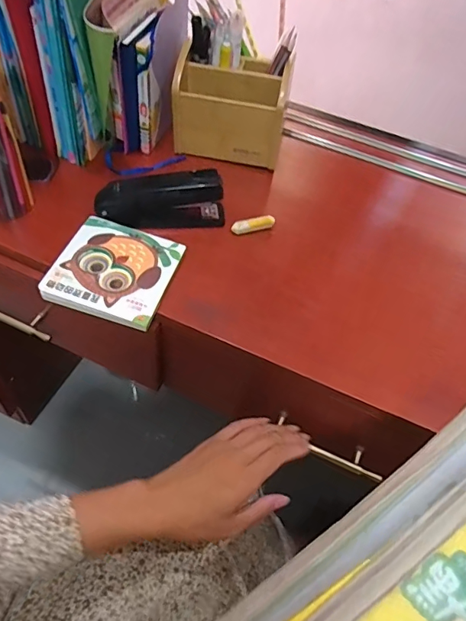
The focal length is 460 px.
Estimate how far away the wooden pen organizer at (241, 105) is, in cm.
63.9
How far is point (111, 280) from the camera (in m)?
0.51
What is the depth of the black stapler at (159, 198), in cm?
55.3
